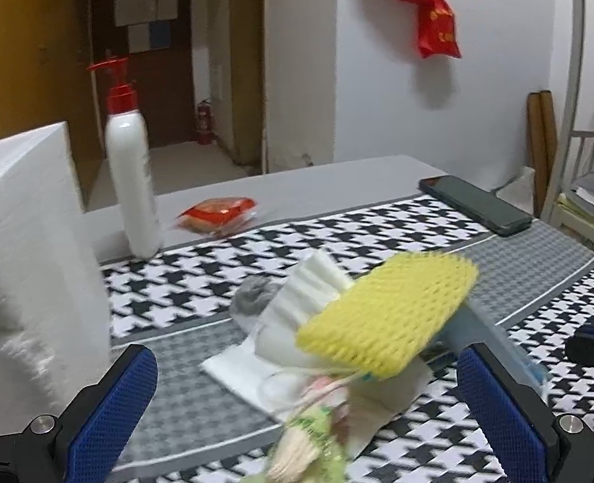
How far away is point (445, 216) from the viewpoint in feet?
1.398

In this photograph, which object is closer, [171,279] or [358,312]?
[358,312]

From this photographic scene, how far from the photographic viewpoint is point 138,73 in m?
3.148

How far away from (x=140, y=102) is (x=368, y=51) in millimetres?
2843

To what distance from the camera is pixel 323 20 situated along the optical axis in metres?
1.263

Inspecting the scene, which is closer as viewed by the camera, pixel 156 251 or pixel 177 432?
pixel 177 432

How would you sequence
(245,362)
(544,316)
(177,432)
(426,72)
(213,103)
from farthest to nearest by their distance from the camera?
1. (213,103)
2. (426,72)
3. (544,316)
4. (245,362)
5. (177,432)

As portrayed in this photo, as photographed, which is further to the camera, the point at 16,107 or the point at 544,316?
the point at 16,107

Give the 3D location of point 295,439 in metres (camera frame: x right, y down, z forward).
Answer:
(-0.001, 0.089, 0.147)

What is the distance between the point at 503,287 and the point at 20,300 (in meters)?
0.357

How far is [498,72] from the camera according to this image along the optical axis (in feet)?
5.168

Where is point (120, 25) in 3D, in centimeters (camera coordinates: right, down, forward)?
(-176.0, -213.0, 282.3)

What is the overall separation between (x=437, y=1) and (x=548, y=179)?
1394mm

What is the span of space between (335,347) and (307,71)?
5.069 feet

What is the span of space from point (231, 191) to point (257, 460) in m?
0.385

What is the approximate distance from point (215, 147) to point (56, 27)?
6.647ft

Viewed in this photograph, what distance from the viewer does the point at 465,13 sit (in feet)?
4.390

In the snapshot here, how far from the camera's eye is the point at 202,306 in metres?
0.291

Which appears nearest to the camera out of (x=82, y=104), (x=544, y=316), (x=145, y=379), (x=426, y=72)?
(x=145, y=379)

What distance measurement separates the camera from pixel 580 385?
0.192m

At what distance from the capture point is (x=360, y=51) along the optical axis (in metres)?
1.264

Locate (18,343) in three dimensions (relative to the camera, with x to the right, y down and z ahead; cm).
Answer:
(-10.8, 3.9, 10.6)

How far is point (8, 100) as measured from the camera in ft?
3.238
